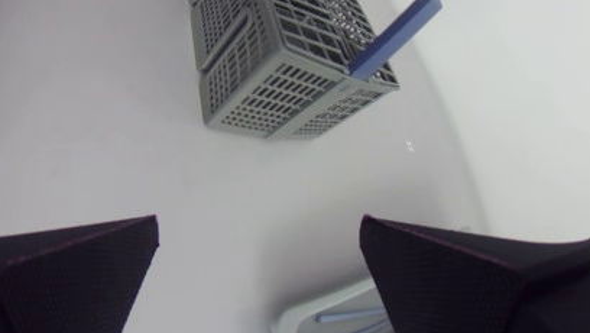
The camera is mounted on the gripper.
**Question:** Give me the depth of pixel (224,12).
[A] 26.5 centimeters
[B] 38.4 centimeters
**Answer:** A

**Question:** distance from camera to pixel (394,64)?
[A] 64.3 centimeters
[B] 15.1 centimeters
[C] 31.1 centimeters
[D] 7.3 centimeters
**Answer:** A

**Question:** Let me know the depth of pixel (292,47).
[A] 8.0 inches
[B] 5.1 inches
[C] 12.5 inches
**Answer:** A

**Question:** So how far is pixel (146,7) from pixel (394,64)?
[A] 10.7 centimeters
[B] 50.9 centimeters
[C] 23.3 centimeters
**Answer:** B

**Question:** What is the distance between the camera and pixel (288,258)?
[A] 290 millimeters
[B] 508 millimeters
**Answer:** A

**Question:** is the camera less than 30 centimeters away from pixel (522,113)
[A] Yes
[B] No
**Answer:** B

